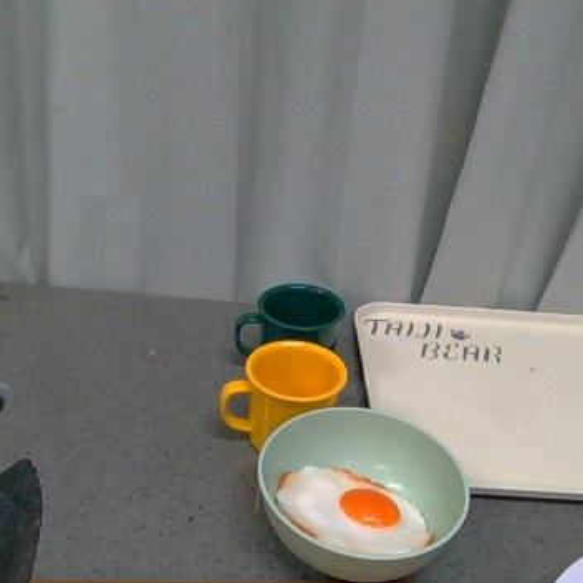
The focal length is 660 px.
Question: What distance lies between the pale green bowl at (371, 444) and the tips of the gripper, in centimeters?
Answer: approx 38.0 cm

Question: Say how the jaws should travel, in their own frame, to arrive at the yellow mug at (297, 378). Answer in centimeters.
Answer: Right by 2.7 cm / down by 20.4 cm / forward by 36.8 cm.

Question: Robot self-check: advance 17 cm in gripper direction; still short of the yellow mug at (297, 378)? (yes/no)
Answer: Yes.

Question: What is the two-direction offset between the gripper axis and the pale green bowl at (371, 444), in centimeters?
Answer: Right by 7.7 cm / down by 21.9 cm.

